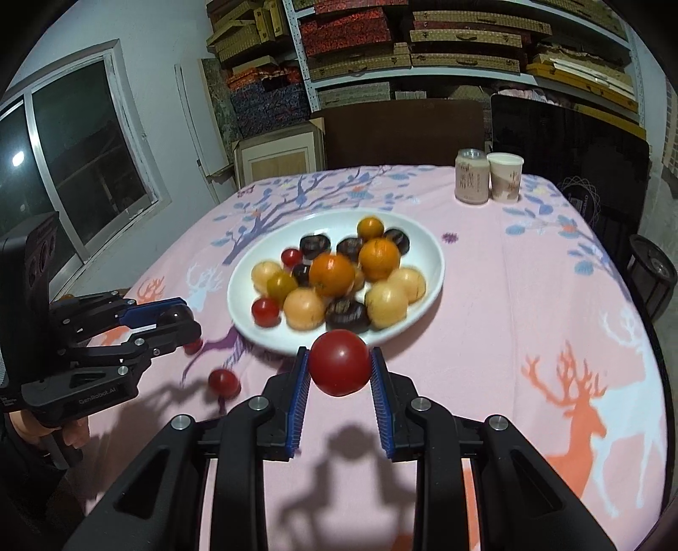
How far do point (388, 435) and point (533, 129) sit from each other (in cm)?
130.7

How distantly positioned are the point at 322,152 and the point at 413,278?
125.1 centimetres

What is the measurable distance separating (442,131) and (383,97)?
0.349 m

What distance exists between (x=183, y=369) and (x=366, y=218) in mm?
307

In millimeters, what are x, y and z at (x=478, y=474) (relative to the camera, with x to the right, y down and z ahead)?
(42, 56, 56)

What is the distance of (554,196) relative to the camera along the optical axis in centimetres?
37.4

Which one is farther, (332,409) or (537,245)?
(537,245)

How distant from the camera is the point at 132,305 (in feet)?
0.511

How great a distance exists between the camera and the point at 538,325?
0.209 metres

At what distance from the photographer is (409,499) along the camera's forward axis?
0.136m

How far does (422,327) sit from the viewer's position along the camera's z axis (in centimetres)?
24.8

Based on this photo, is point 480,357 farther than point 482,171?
No

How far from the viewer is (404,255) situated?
323mm

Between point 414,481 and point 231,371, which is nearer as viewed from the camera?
point 414,481

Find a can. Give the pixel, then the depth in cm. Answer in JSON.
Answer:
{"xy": [470, 182], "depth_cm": 38.7}

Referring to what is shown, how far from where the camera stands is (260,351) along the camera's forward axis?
266 millimetres

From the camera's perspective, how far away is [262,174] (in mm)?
1435

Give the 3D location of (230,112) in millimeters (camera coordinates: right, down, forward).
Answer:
(-750, -1190, 1352)

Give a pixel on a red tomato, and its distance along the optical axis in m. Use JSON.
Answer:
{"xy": [339, 368], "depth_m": 0.105}

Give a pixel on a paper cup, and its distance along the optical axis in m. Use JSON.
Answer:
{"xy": [505, 176], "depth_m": 0.360}
